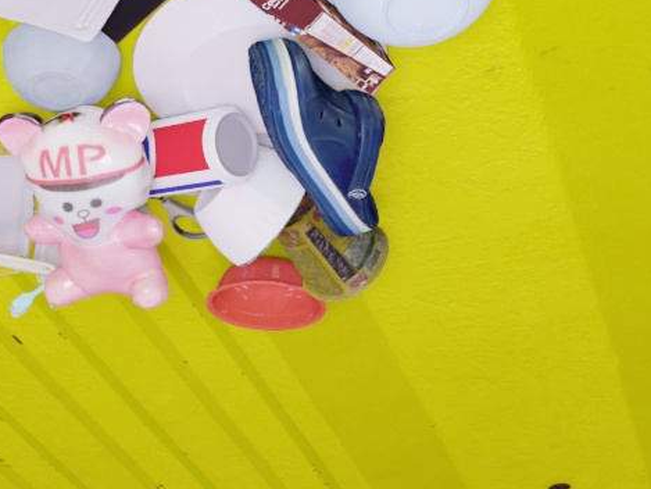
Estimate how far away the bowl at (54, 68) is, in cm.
112.1
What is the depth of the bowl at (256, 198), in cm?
120.6
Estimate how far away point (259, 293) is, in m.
1.36
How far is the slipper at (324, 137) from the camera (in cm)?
111.0
